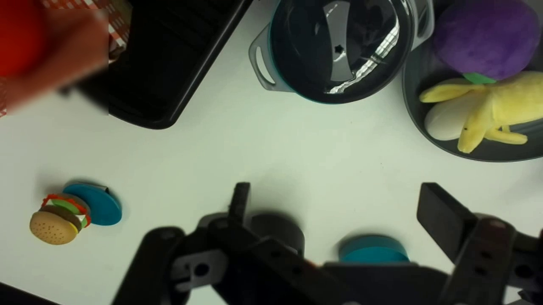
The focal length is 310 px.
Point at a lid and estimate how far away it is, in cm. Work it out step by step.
Pixel: (303, 50)
Opposite edges: (270, 52), (409, 52)
Span in the image = 409 - 270 = 139 px
Real span: about 11.2 cm
Distance from the camera = focal length * real span / span in the image = 310 * 11.2 / 139 = 25.0 cm
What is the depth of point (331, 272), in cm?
9.1
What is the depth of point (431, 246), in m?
0.52
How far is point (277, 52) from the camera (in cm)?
26.5
